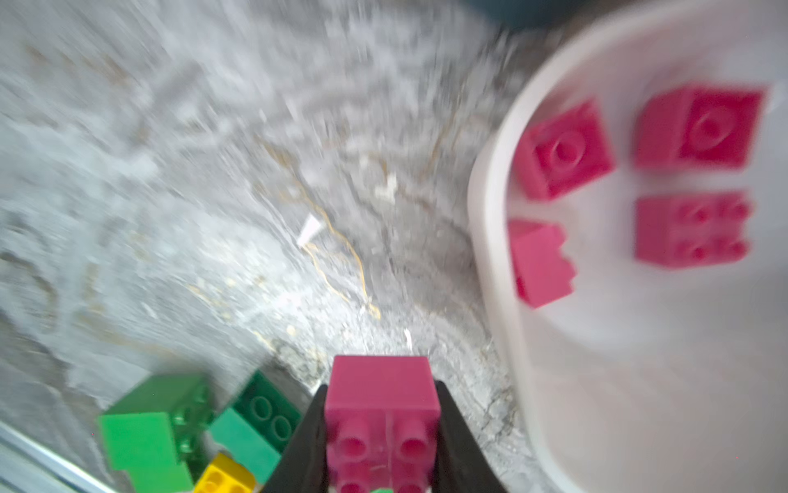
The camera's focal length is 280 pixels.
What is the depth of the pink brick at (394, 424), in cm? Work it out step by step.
Actual size ≈ 3.0 cm
Edges: (326, 424), (437, 424)
Apparent size = 437 - 326 = 111 px
Depth = focal length × actual size / apparent size = 280 × 3.0 / 111 = 7.6 cm
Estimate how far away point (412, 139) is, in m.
0.146
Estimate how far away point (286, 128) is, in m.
0.148
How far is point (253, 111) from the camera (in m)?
0.148
